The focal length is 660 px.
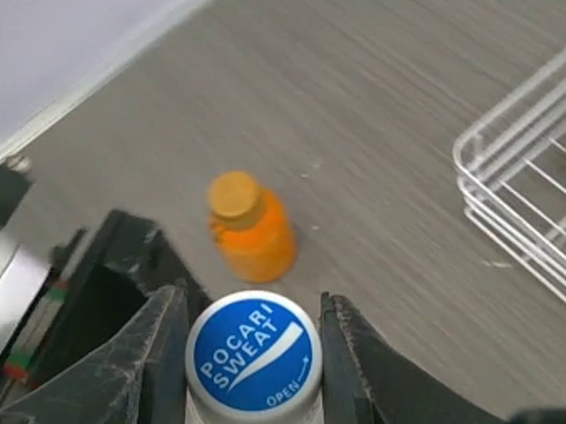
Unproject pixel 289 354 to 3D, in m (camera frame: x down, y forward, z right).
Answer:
(0.028, 0.128, 0.001)

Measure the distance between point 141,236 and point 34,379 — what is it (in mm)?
51

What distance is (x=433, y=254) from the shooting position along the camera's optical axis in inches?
22.17

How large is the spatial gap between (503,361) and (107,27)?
1.826 feet

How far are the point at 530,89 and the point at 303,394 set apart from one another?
1.847ft

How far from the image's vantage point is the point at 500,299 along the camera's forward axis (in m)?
0.537

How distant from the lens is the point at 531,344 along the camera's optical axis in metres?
0.517

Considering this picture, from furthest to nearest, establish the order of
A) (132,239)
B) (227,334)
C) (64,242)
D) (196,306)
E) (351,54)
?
(351,54)
(64,242)
(196,306)
(132,239)
(227,334)

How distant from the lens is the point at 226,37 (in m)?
0.707

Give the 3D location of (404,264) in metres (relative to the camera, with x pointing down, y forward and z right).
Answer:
(0.045, 0.563, 0.104)

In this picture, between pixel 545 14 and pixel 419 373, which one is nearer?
pixel 419 373

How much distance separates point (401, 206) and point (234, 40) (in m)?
0.263

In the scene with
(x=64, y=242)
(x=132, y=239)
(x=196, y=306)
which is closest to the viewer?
(x=132, y=239)

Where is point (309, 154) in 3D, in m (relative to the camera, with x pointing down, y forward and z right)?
(-0.054, 0.626, 0.025)

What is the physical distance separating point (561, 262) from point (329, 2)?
1.184 ft

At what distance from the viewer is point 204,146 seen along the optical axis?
0.650 meters

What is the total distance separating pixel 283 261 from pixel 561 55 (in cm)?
33.5

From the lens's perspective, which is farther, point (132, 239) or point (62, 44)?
point (62, 44)

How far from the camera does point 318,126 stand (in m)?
0.638

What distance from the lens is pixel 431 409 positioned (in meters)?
0.081

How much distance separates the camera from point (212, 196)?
48.7cm

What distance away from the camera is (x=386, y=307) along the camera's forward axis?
54.9cm

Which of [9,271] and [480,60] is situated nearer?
[9,271]
